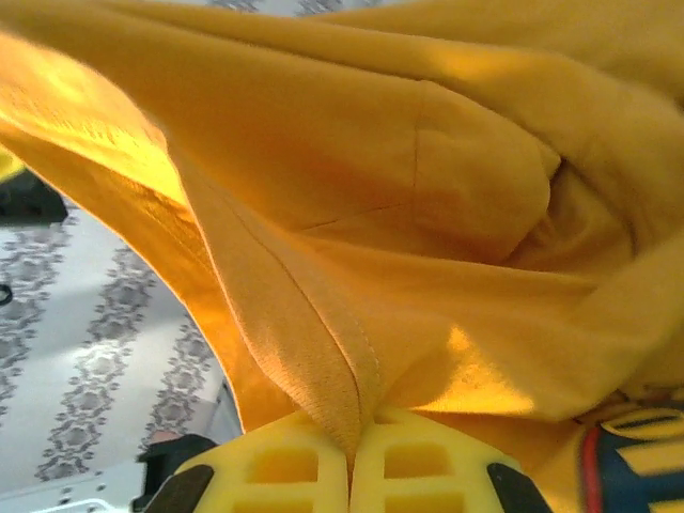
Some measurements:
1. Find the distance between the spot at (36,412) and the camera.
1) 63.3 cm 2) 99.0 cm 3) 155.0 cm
1)
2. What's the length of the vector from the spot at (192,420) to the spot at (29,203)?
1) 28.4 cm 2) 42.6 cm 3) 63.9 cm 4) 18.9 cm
3)
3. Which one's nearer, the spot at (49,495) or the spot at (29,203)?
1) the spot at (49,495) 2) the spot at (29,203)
2)
